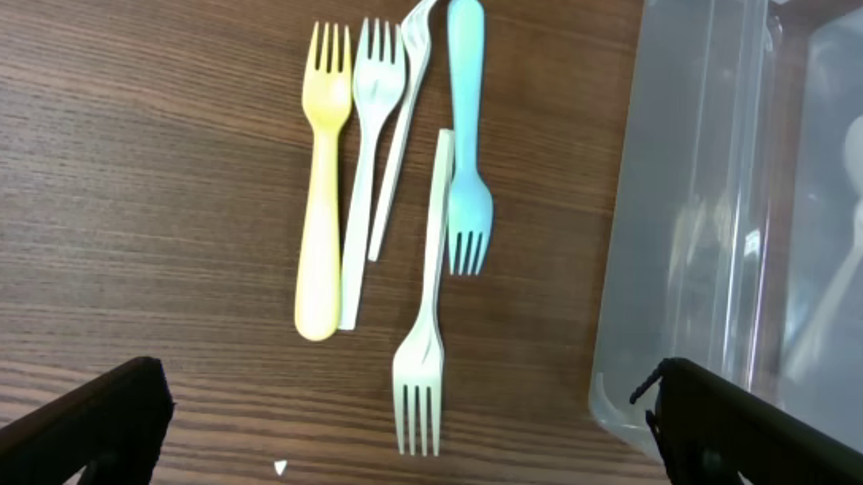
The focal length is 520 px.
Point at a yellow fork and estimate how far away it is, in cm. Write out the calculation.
Location: (327, 73)
Edges: (318, 340), (329, 34)
Apparent size = √((329 - 318)² + (340 - 34)²) = 306 px
True size ≈ 16.0 cm
Distance from the camera = focal length · true size / apparent size = 520 · 16.0 / 306 = 27.2 cm
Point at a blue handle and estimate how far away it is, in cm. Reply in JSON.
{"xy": [465, 19], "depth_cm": 29.1}
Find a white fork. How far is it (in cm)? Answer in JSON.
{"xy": [419, 358], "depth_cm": 26.3}
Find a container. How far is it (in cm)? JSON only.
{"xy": [779, 54], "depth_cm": 35.7}
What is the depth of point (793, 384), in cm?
32.7
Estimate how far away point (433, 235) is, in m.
0.275
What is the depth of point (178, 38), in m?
0.256
